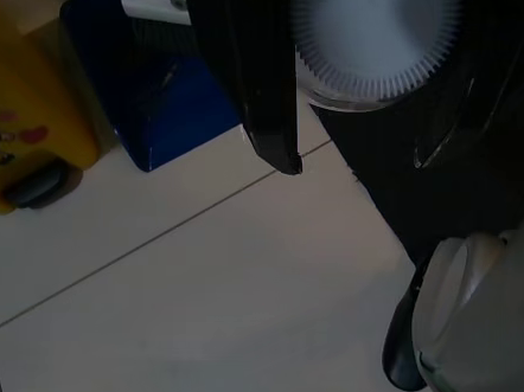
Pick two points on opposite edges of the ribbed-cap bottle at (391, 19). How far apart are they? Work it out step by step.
Real span ≈ 2.8 cm
Endpoints: (291, 19), (459, 19)
Span in pixels = 459 - 291 = 168 px
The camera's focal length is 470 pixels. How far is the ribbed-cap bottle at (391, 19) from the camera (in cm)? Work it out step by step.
Distance from the camera = focal length · real span / span in pixels = 470 · 2.8 / 168 = 7.8 cm
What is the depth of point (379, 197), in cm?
67.7
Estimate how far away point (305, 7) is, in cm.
7.6
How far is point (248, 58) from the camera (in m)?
0.074
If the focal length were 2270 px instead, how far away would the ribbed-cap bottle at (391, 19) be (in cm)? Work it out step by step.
Distance from the camera = focal length · real span / span in pixels = 2270 · 2.8 / 168 = 37.8 cm
